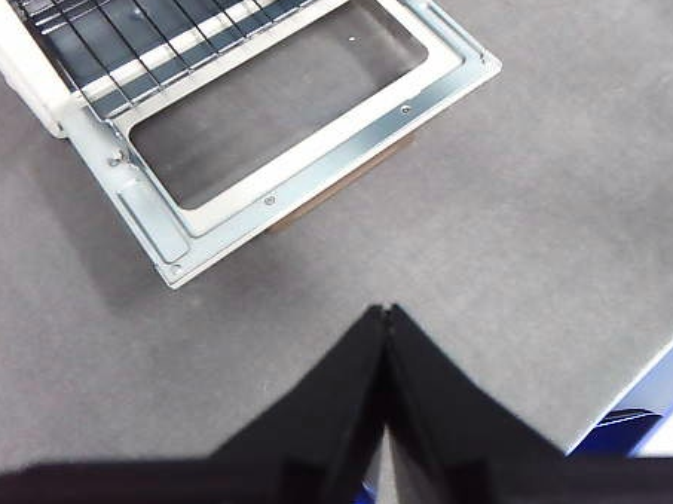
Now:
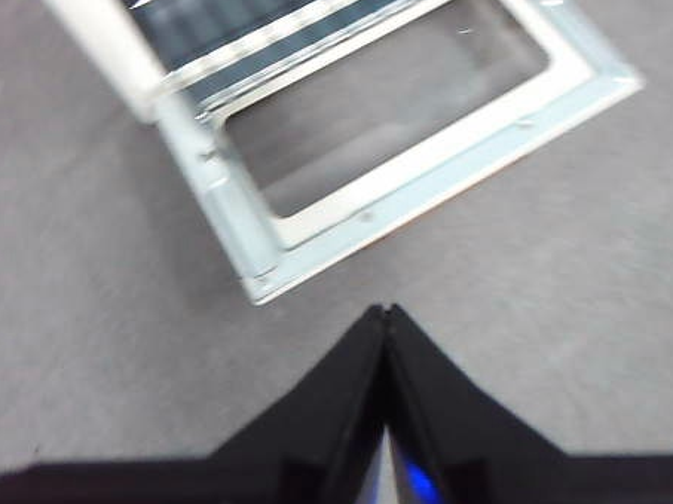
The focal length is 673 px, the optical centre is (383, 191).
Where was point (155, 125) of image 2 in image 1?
[66, 138]
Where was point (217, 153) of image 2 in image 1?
[125, 158]
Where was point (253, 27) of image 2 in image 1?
[153, 45]
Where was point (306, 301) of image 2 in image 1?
[222, 287]
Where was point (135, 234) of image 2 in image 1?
[52, 244]
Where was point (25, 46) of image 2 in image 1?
out of view
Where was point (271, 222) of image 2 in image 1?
[179, 214]
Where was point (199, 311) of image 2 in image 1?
[119, 308]
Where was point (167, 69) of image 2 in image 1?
[74, 87]
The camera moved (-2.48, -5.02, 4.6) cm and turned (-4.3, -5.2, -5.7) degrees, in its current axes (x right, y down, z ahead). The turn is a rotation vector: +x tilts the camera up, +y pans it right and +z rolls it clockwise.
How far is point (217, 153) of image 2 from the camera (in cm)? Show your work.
In image 1: (125, 158)
Lens distortion: small
Corrected for the turn = (125, 158) rotated by (4.3, 5.2, 5.7) degrees = (198, 87)
Disparity in y = 87 - 153 = -66 px
Pixels from centre = 87 - 191 = -104 px
Depth = (focal length * move down - pixels from centre * move ahead) / disparity = (673 * (-5.02) - (-104) * 4.6) / (-66) = (-3378.46 - (-478.4)) / (-66) = -2900.06 / (-66) = 43.9 cm
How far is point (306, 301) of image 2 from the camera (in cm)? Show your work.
In image 1: (222, 287)
Lens distortion: small
Corrected for the turn = (222, 287) rotated by (4.3, 5.2, 5.7) degrees = (280, 222)
Disparity in y = 222 - 301 = -79 px
Pixels from centre = 222 - 191 = 31 px
Depth = (focal length * move down - pixels from centre * move ahead) / disparity = (673 * (-5.02) - 31 * 4.6) / (-79) = (-3378.46 - 142.6) / (-79) = -3521.06 / (-79) = 44.6 cm
